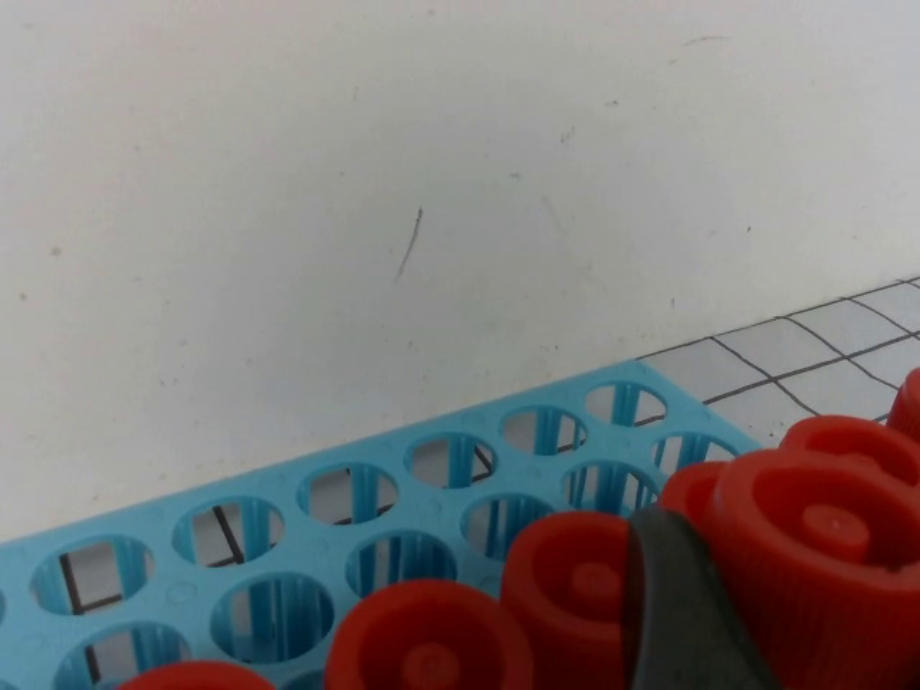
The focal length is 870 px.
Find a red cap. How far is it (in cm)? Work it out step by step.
Position in the image: (423, 633)
Edges: (335, 634), (523, 634)
Size in the image = 523 - 335 = 188 px
Actual size ≈ 2.6 cm
Depth = focal length * actual size / size in the image = 870 * 2.6 / 188 = 12.0 cm
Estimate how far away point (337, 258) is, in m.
0.311
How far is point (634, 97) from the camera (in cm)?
33.7
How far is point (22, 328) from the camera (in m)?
0.274
